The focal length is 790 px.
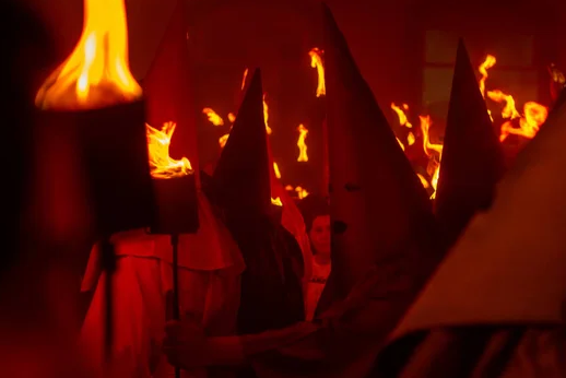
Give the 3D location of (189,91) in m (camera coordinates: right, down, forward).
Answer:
(-0.41, -0.43, 3.44)

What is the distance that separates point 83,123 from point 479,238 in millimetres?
1087

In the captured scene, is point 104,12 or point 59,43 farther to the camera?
point 59,43

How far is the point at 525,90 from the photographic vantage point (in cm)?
639

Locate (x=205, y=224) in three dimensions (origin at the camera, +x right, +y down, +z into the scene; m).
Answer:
(-0.29, 0.14, 3.02)

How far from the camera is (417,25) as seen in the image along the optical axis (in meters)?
6.46

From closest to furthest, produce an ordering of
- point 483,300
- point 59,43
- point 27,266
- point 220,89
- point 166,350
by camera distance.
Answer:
1. point 483,300
2. point 27,266
3. point 166,350
4. point 59,43
5. point 220,89

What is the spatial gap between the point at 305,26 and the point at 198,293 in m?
3.79

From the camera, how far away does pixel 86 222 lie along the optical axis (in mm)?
1959

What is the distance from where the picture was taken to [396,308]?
9.74 feet

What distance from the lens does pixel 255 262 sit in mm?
3229

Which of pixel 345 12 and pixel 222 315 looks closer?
pixel 222 315

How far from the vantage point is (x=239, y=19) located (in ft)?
20.6

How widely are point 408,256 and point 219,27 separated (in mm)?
3640

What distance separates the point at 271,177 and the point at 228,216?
28.3 inches

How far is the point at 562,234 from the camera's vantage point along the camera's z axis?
99 centimetres

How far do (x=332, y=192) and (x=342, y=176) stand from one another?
0.25ft

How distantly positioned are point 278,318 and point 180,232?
0.89 meters

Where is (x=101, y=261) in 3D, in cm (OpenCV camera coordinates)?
(-67, 27, 292)

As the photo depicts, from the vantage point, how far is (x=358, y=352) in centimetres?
297

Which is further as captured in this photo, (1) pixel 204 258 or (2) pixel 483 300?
(1) pixel 204 258

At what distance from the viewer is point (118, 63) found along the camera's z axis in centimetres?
216

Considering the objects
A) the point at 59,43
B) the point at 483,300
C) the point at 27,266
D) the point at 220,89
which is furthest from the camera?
the point at 220,89
